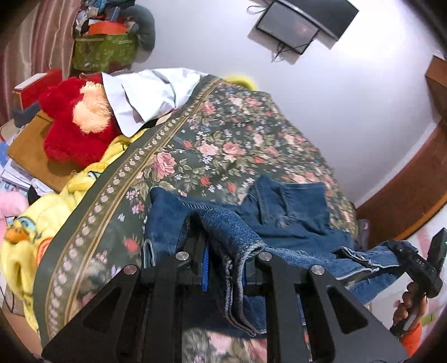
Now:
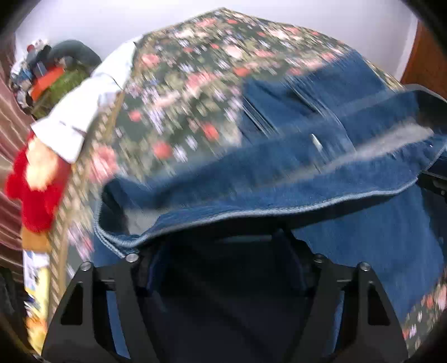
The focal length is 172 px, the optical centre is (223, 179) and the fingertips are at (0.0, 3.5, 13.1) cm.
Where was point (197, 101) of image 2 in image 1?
[231, 166]
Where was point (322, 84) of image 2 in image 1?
[296, 192]
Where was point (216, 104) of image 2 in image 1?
[240, 174]
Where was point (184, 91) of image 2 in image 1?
[221, 150]
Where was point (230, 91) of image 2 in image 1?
[250, 170]
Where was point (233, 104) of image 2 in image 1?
[249, 180]
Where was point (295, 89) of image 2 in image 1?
[280, 188]
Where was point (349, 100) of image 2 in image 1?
[304, 205]
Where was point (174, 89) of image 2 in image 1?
[215, 144]
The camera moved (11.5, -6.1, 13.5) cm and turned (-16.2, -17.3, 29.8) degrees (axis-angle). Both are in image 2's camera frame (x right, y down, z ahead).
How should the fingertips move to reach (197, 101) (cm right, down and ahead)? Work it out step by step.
In image 1: (231, 166)
Lens distortion: small
With the camera's turn undone = (231, 166) rotated by (16.2, 17.3, -29.8) degrees = (263, 97)
Parallax in x = 263 - 197 = 66 px
Pixels from centre = 263 - 223 = 40 px
Depth = (focal length · move right - pixels from centre · move ahead) / parallax = (172 · 11.5 - 40 · 13.5) / 66 = (1978 - 540) / 66 = 1438 / 66 = 21.8 cm
Right of the camera ≈ -3.6 cm
Down from the camera ≈ -10.8 cm
From the fingertips = (right, down, depth) - fingertips = (-3.6, -10.8, 21.8) - (0.0, 3.5, 13.1) = (-3.6, -14.3, 8.7) cm
Would the fingertips close on that exact spot? no
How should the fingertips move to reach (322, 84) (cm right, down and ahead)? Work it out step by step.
In image 1: (296, 192)
Lens distortion: too large to triangulate
Depth ≈ 14.7 cm
Right of the camera ≈ 11.0 cm
Down from the camera ≈ -10.7 cm
From the fingertips = (right, down, depth) - fingertips = (11.0, -10.7, 14.7) - (0.0, 3.5, 13.1) = (11.0, -14.2, 1.6) cm
Would the fingertips close on that exact spot? no
